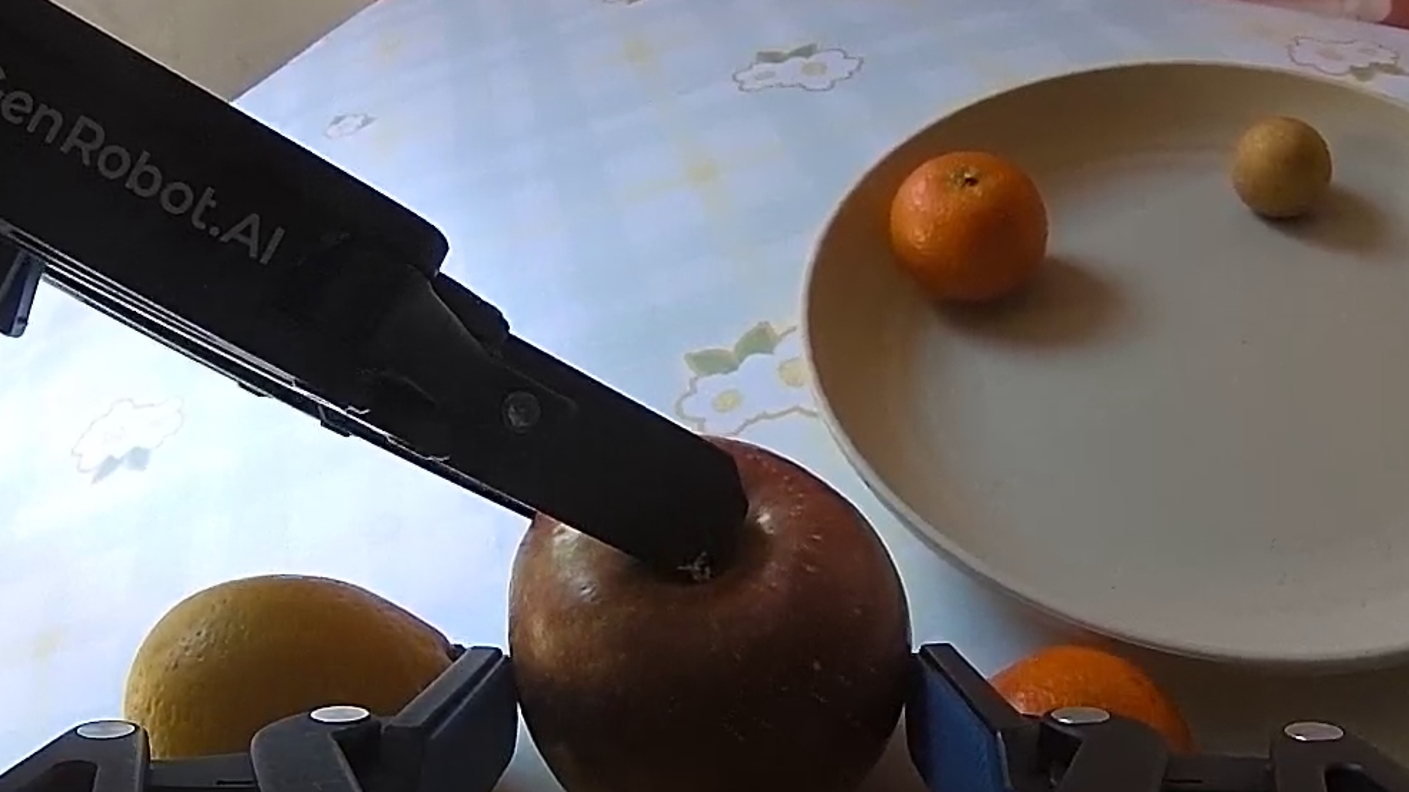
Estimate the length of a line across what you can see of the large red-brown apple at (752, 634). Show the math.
Real size ≈ 5.2 cm
Endpoints: (535, 744), (894, 563)
Size in the image = √((894 - 535)² + (744 - 563)²) = 402 px
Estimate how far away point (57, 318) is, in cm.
37.8
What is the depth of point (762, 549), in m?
0.13
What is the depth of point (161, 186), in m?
0.08
